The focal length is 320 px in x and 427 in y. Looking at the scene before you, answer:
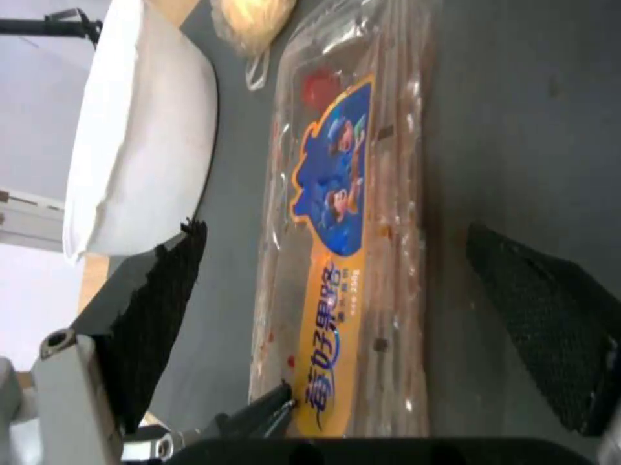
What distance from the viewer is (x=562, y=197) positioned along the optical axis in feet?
0.404

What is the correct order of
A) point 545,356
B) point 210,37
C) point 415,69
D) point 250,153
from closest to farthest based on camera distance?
point 545,356 < point 415,69 < point 250,153 < point 210,37

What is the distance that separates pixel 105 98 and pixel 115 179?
20.3 centimetres

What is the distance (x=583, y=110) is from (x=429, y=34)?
7.9 cm

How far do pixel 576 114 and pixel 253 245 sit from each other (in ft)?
0.675

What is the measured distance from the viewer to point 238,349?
0.253 metres

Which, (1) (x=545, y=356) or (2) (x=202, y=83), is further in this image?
(2) (x=202, y=83)

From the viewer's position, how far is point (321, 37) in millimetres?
192

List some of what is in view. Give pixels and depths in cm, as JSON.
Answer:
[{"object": "tray", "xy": [350, 226], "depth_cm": 15.1}]

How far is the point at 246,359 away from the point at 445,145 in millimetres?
180

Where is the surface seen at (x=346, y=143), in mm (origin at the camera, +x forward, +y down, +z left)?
(159, -34, -18)

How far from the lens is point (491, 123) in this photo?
0.144 meters

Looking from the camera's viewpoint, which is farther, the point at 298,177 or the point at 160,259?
the point at 298,177

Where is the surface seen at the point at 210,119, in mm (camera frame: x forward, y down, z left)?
(323, -87, 104)

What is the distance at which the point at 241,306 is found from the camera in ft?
0.842

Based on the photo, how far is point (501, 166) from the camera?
13.9cm

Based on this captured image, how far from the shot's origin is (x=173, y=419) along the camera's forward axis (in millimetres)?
313

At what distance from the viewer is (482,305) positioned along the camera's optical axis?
138 millimetres
